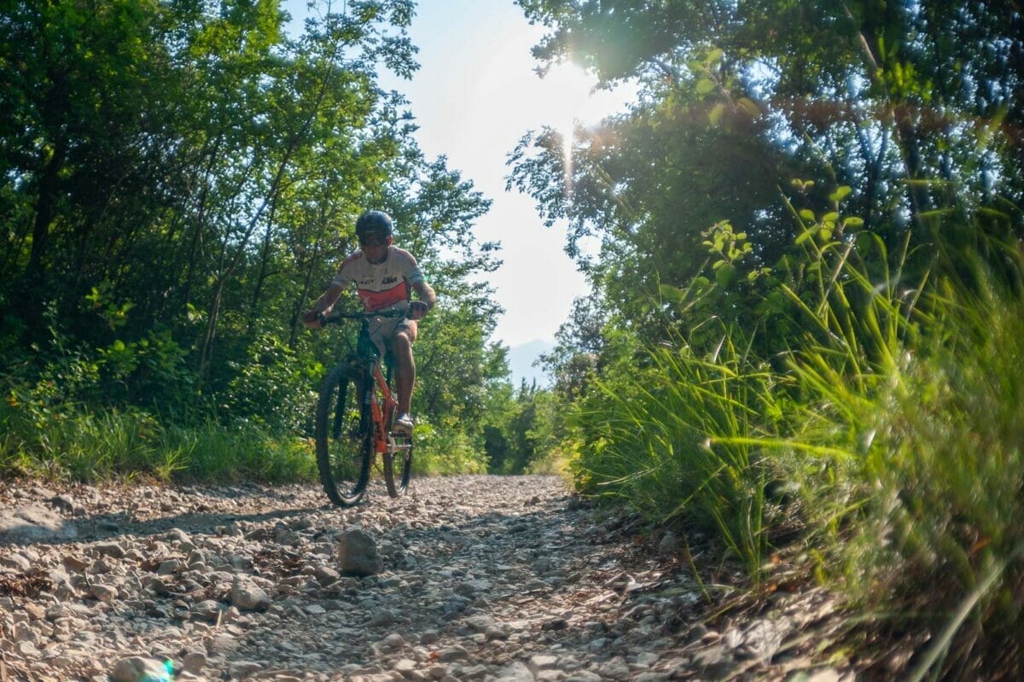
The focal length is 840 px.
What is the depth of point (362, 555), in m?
3.850
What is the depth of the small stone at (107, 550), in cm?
377.0
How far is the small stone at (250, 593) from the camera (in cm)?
318.2
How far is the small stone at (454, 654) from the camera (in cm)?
258.6
